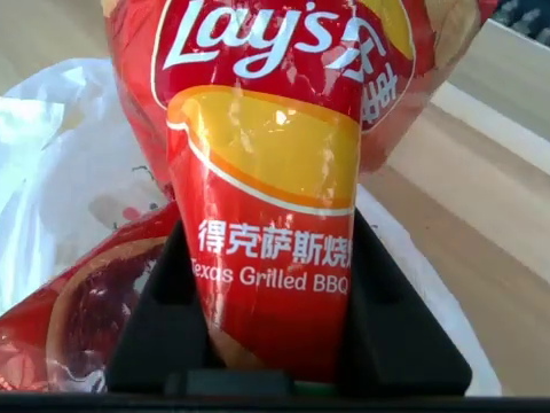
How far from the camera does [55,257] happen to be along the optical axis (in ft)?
0.546

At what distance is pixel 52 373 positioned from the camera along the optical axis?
0.253 ft

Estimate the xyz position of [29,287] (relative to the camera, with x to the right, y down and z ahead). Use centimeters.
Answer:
(-11.1, 3.7, 16.0)

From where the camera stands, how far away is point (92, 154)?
8.34 inches

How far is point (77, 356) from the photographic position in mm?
79

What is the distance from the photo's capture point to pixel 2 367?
3.15 inches

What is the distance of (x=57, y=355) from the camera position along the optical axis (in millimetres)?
78

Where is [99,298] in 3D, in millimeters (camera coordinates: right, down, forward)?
(-42, 22, 85)

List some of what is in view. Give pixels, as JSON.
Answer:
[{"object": "shopping bag", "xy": [46, 182]}, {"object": "chips bag", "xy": [274, 172]}]

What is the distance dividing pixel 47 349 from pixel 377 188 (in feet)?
1.307

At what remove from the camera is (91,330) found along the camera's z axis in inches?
3.23

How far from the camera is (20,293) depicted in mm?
160
